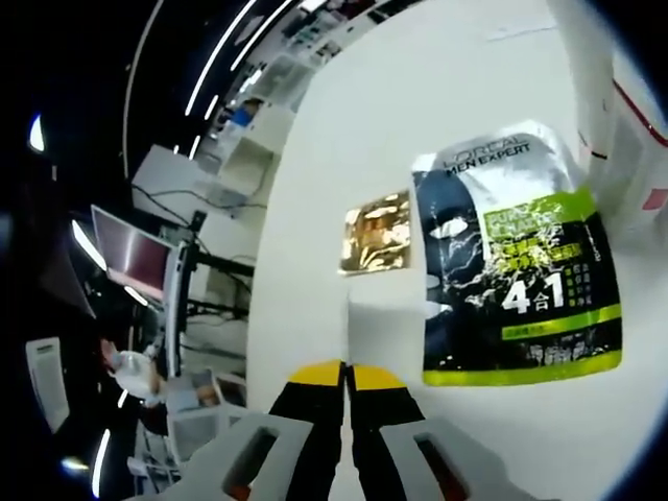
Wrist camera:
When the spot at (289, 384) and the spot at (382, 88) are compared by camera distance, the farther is the spot at (382, 88).
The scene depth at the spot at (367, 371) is 10 cm.
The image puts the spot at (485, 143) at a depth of 12 cm.
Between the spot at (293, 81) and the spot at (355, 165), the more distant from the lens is the spot at (293, 81).
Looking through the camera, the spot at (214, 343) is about 125 cm away.
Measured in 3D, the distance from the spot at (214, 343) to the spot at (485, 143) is 166 cm.
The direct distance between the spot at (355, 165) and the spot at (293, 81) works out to 165 cm.
